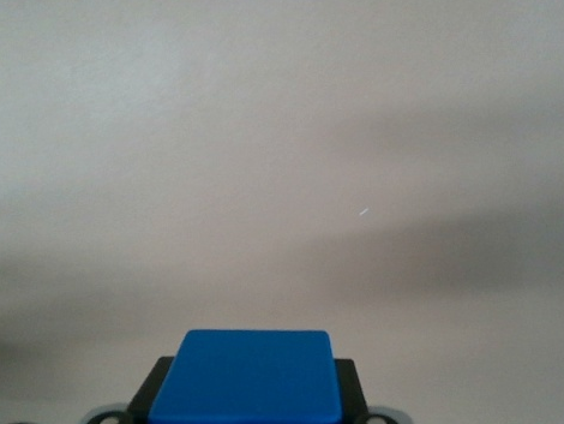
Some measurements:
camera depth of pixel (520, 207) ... 327 millimetres.
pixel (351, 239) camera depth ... 347 millimetres.
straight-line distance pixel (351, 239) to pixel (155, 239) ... 152 millimetres.
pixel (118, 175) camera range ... 354 millimetres.
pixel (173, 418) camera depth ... 114 millimetres.
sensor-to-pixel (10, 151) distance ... 359 millimetres.
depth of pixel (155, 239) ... 365 millimetres.
